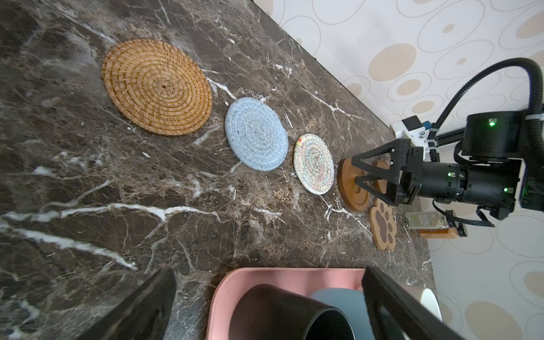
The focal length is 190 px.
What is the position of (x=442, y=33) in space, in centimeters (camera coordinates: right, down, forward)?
(37.9, -28.1, 41.6)

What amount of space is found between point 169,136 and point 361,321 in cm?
27.3

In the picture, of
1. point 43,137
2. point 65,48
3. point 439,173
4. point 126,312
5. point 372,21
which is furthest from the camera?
point 372,21

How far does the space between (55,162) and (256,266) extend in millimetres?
212

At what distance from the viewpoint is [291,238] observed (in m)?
0.280

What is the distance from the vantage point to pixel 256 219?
25.1 centimetres

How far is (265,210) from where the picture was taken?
0.263 m

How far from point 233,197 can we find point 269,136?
0.348ft

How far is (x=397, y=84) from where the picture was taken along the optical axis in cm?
54.2

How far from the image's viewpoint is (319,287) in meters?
0.287

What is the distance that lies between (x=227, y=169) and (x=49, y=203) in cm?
15.1

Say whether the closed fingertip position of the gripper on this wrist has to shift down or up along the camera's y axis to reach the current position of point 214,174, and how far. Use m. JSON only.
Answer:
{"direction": "up", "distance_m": 0.046}

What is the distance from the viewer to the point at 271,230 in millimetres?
261

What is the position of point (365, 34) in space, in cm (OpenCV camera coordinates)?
(21.7, -28.8, 43.0)

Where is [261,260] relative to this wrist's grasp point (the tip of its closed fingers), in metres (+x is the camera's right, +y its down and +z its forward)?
(-0.010, 0.056, 0.148)

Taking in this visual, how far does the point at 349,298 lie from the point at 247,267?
129 mm

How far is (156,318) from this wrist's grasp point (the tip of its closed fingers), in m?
0.050

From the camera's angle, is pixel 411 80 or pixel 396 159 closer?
pixel 396 159

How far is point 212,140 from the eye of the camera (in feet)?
0.780

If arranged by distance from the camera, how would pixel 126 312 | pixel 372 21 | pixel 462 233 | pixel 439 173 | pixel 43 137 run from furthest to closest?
pixel 462 233
pixel 372 21
pixel 439 173
pixel 43 137
pixel 126 312

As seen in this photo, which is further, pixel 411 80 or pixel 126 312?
pixel 411 80

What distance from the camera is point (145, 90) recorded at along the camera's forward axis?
0.198 meters

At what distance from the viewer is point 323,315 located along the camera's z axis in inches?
7.02

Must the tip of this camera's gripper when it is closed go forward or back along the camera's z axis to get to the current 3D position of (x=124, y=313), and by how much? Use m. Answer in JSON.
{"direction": "back", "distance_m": 0.030}

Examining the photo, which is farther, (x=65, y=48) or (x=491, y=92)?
(x=491, y=92)

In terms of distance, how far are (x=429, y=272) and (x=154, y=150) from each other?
0.780 m

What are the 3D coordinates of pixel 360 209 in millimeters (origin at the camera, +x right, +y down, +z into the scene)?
(194, 78, 404)
